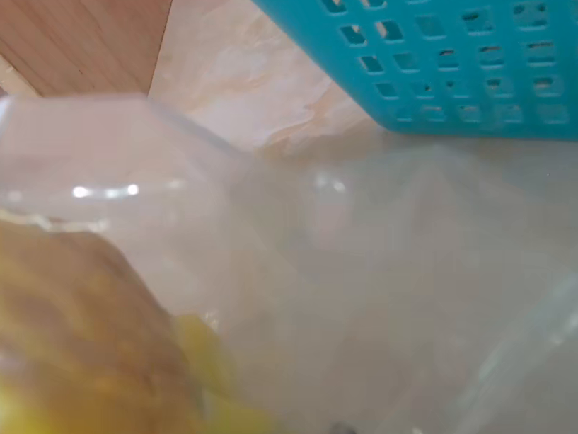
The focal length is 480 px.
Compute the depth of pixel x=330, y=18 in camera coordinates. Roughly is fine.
147 millimeters

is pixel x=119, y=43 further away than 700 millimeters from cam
No

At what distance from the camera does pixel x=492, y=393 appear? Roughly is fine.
141 millimeters

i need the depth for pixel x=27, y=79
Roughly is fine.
203 millimeters

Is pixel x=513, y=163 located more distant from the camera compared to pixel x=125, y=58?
No

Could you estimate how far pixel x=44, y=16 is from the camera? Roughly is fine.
225 millimeters

